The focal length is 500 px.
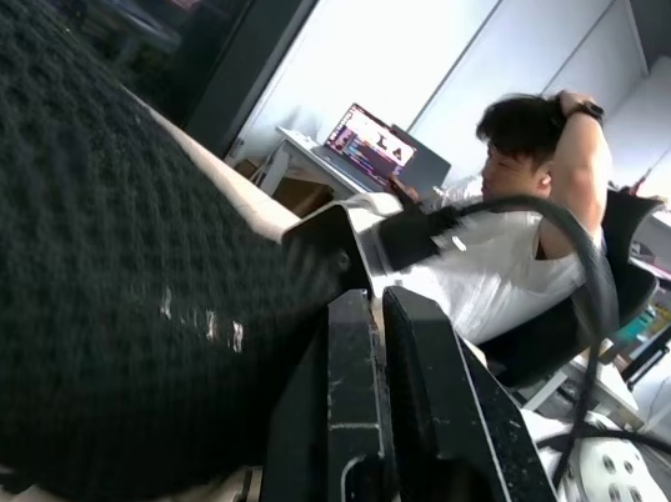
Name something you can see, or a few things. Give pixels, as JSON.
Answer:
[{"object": "black mesh fabric", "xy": [90, 290]}]

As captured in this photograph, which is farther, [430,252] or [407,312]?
[430,252]

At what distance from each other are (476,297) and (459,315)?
0.155 feet

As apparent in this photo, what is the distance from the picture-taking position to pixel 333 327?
7.4 cm

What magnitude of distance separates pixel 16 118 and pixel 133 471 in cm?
5.3

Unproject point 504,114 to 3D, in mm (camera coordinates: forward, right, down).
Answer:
(969, 328, -266)

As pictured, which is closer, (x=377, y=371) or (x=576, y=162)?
(x=377, y=371)

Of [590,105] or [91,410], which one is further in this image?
[590,105]

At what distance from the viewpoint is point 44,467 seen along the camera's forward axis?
69 millimetres

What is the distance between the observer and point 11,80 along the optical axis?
64 millimetres

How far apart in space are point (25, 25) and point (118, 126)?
0.018 metres

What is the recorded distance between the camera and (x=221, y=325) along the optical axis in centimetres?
7.8

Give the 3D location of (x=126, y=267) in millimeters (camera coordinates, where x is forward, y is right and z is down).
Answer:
(68, -29, 2)

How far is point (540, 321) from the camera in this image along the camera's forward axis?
0.950 meters

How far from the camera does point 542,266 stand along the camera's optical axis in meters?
0.933

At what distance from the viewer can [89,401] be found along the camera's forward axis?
0.065 m

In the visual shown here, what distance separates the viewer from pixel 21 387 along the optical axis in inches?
2.43
